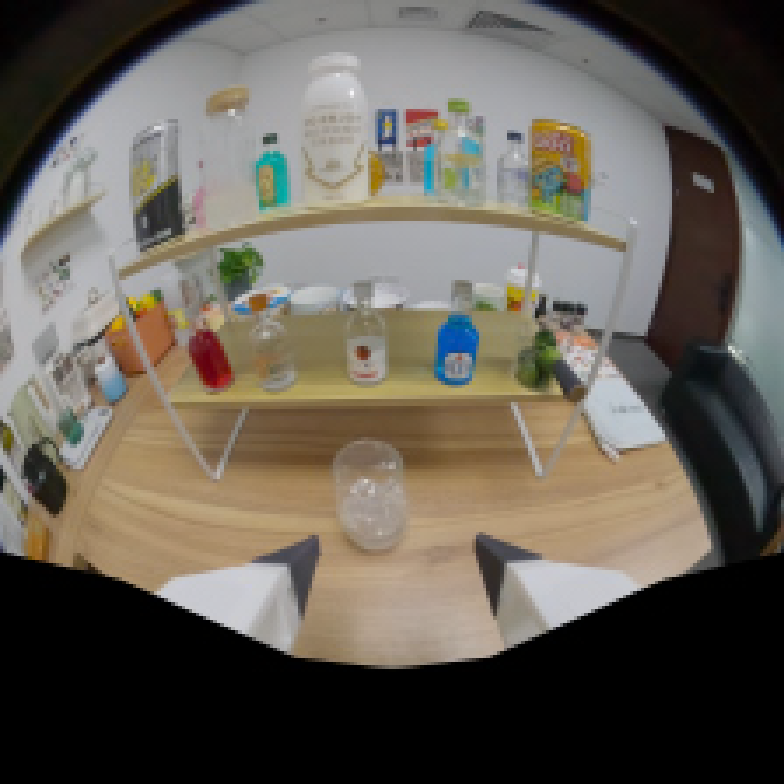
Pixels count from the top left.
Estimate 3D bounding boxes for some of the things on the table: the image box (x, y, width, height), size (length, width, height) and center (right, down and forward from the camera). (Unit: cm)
clear glass cup: [332, 441, 74, 109]; [6.6, 6.2, 13.2]; [-2.0, 11.8, 29.2] cm

